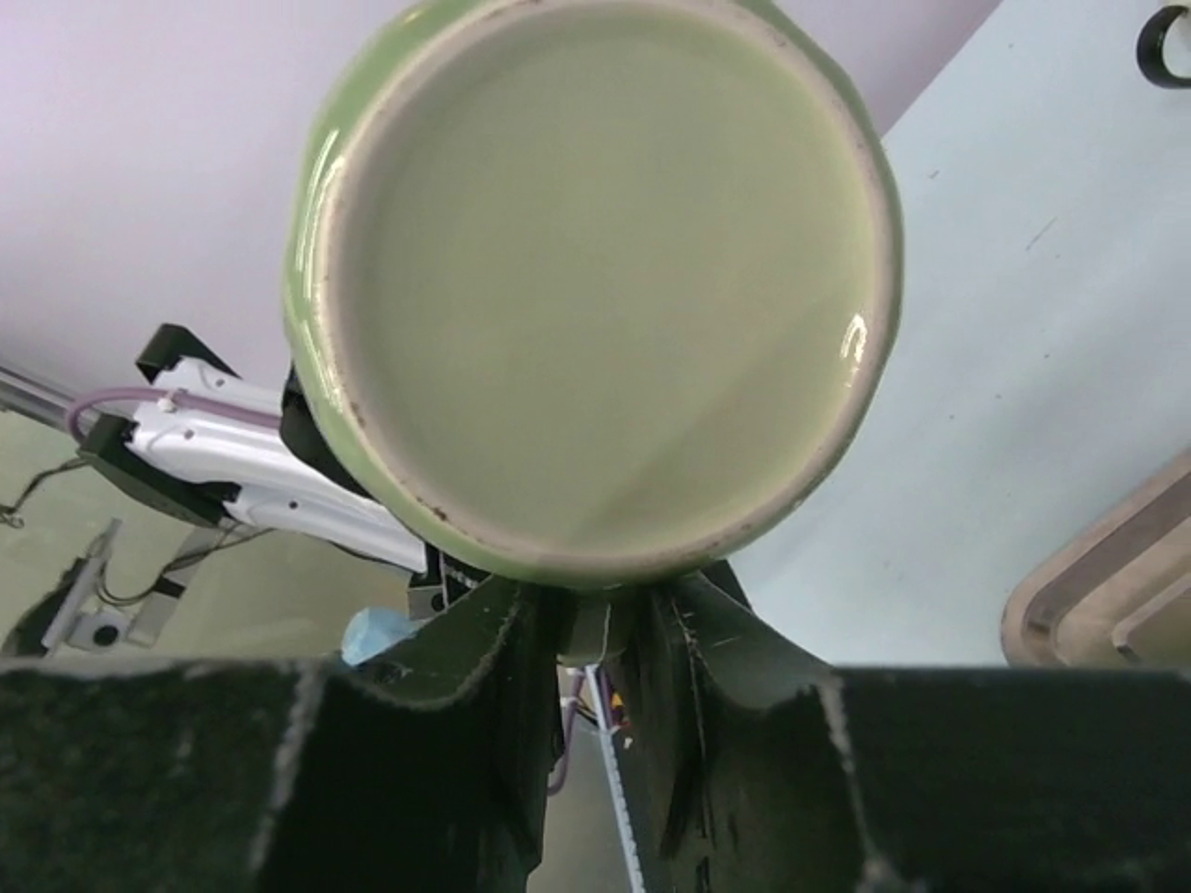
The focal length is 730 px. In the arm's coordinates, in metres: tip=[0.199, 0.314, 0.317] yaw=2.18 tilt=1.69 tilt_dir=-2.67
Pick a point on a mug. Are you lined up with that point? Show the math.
Mug: pixel (592, 261)
Spot straight below the gripper: (1184, 884)
Error right in the picture ≈ 0.051 m (measured in the arm's xy plane; from this camera angle, the point appears left of the landing spot)
Error up in the picture ≈ -0.016 m (measured in the arm's xy plane; from this camera angle, the point appears above the landing spot)
Picture right, in the arm's axes = (cos(yaw), sin(yaw)) = (cos(2.18), sin(2.18)) = (-0.572, 0.820)
Picture up, in the arm's axes = (-sin(yaw), cos(yaw)) = (-0.820, -0.572)
Move = error right * picture right + error up * picture up = 0.051 * (-0.572, 0.820) + (-0.016) * (-0.820, -0.572) = (-0.016, 0.051) m
Goal = tip + move = (0.199, 0.314) + (-0.016, 0.051) = (0.183, 0.365) m
Distance to move = sqrt((-0.016)^2 + 0.051^2) = 0.053 m
Lined up (within 0.02 m)? 0.053 >= 0.02, so no
